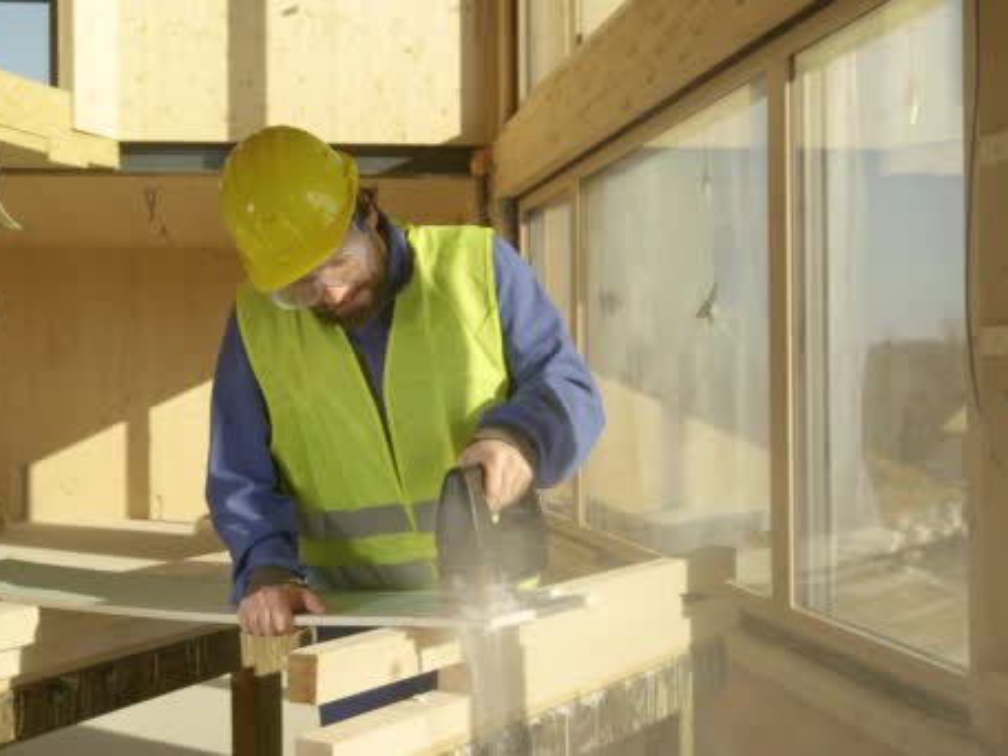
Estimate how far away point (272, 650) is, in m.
2.838
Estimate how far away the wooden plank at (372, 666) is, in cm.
172.4
